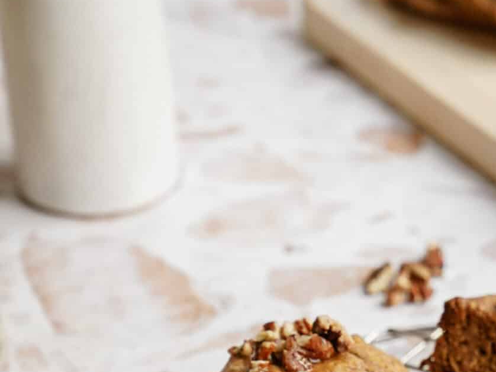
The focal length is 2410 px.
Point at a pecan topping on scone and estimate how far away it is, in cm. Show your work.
Pixel: (293, 345)
Edge pixels: (229, 355), (348, 336)
Size in the image = sqrt((348 - 229)^2 + (355 - 336)^2) = 121 px
True size: about 4.1 cm
Depth = focal length * true size / size in the image = 2410 * 4.1 / 121 = 81.7 cm
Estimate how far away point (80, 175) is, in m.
0.996
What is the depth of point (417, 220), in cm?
100.7
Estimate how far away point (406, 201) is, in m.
1.022
